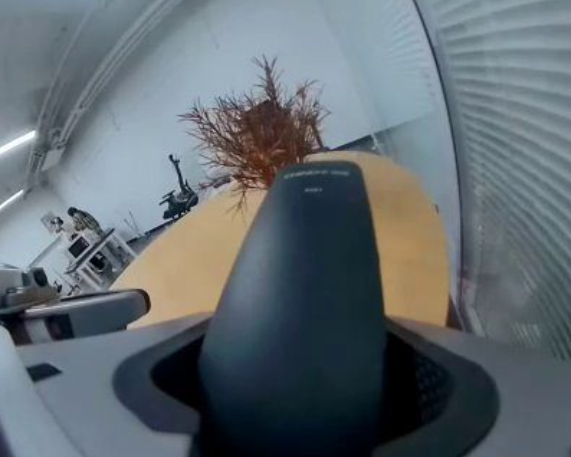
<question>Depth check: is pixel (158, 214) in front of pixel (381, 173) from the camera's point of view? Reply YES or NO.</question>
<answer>NO</answer>
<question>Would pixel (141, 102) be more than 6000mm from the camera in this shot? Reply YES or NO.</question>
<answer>NO</answer>
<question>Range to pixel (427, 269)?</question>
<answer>approximately 223mm</answer>
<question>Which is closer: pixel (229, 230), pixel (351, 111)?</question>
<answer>pixel (229, 230)</answer>
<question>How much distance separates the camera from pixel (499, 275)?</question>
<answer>approximately 350mm</answer>
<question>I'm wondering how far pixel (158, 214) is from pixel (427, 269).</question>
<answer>approximately 4358mm</answer>
